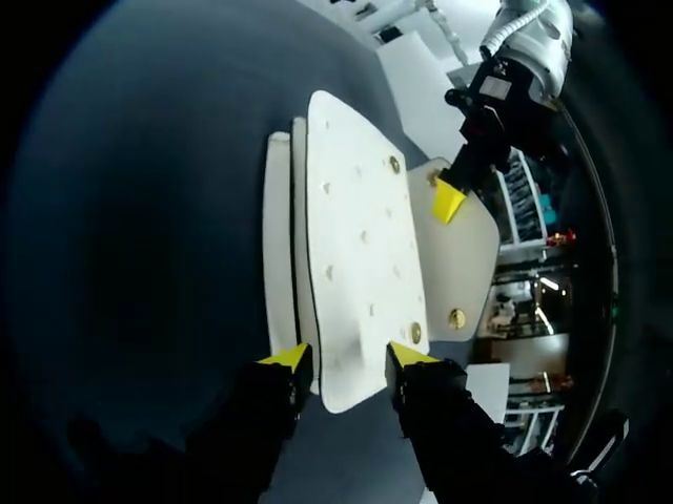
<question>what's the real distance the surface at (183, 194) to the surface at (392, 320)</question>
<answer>15.6 cm</answer>
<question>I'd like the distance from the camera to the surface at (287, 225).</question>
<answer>14.2 cm</answer>
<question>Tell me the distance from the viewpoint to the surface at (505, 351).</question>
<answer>281.3 cm</answer>
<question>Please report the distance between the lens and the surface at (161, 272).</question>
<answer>8.8 cm</answer>
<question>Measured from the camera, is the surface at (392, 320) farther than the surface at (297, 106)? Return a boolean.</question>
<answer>false</answer>
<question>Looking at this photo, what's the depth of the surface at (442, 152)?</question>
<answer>46.6 cm</answer>
